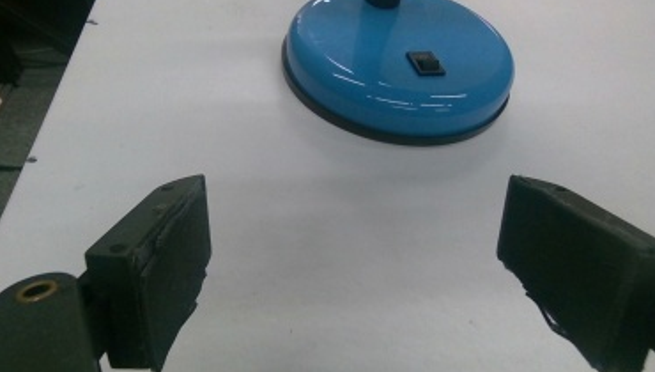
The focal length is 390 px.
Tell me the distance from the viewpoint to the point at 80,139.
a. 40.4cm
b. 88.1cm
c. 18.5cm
c
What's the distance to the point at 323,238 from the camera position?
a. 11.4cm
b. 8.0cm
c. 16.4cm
c
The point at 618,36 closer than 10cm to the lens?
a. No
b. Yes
a
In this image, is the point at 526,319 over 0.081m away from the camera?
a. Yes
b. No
a
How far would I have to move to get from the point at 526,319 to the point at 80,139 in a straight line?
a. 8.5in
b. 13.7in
a
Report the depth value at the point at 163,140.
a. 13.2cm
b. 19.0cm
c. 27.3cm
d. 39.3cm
b
